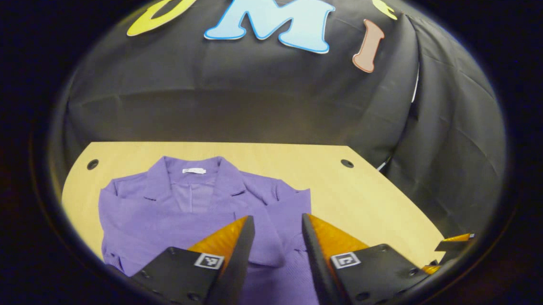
<question>The spot at pixel (207,178) is how far from the wooden table at (355,193)?</question>
<answer>42.9 cm</answer>
<question>Figure out whether the wooden table at (355,193) or the purple garment at (182,212) is nearer the camera.</question>
<answer>the purple garment</answer>
<question>Is the separation between the spot at pixel (243,209) and the camera under 70 cm? Reply YES or NO.</question>
<answer>YES</answer>
